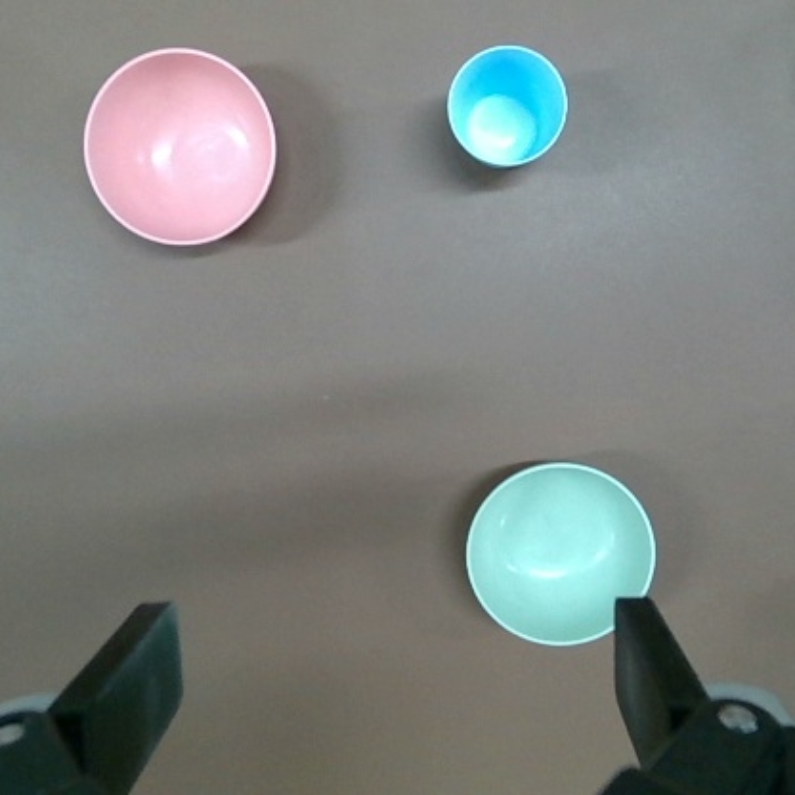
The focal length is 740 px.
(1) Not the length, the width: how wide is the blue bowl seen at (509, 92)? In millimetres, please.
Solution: 82 millimetres
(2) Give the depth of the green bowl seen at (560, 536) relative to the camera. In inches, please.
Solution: 22.7 inches
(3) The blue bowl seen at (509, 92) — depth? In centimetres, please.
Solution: 53.9 centimetres
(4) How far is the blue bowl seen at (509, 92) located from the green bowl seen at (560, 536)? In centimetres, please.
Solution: 33.8 centimetres
